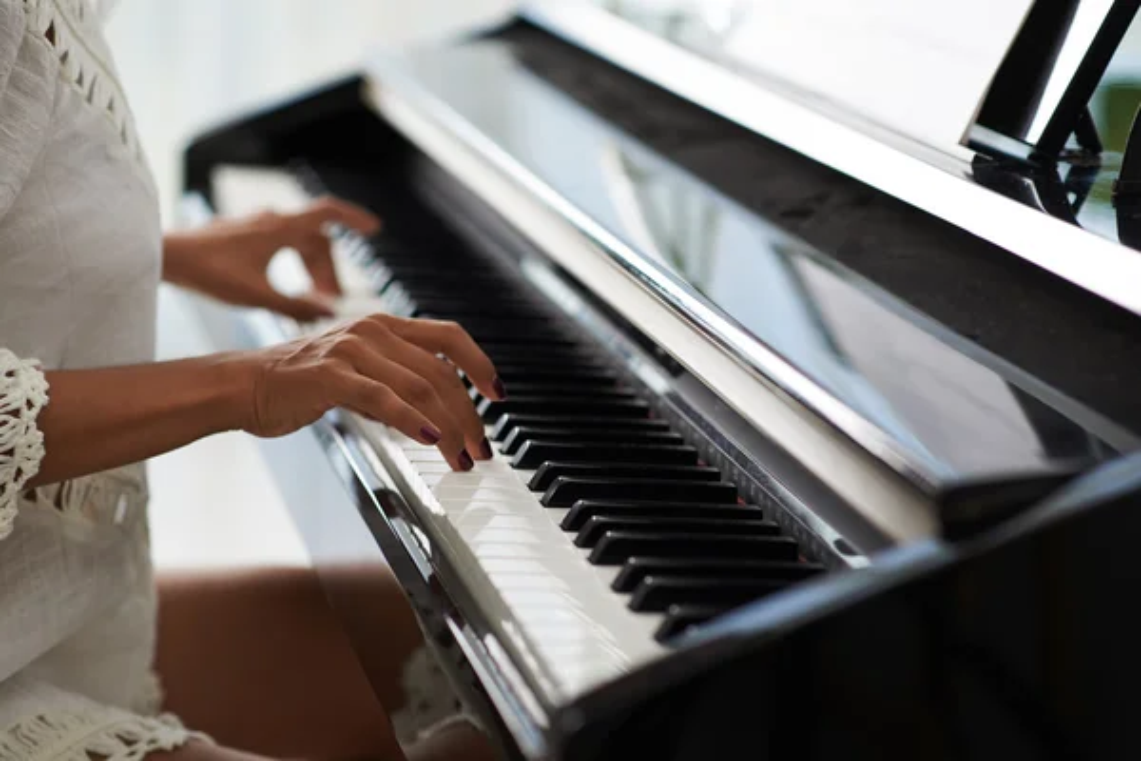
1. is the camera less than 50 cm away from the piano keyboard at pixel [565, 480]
No
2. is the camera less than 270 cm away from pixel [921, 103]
Yes
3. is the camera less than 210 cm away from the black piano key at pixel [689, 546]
Yes
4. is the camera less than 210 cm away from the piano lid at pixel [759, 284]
Yes
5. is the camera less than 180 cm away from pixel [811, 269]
Yes
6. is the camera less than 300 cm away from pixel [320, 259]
Yes
